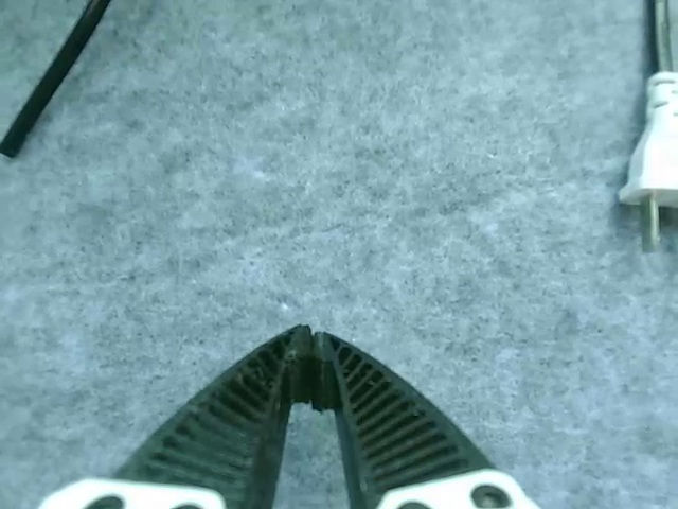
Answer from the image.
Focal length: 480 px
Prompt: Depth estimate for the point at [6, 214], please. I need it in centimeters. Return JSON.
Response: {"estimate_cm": 15.2}

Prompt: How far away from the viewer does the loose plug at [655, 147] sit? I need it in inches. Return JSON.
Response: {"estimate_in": 5.1}

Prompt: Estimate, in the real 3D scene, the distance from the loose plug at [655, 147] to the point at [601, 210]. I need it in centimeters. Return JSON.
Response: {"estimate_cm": 2.1}

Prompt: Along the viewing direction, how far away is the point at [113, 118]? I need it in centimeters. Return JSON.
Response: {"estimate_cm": 15.6}

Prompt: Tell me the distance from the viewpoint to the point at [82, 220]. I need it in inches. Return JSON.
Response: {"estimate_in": 5.9}

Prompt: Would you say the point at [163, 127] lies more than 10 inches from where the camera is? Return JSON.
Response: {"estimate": false}

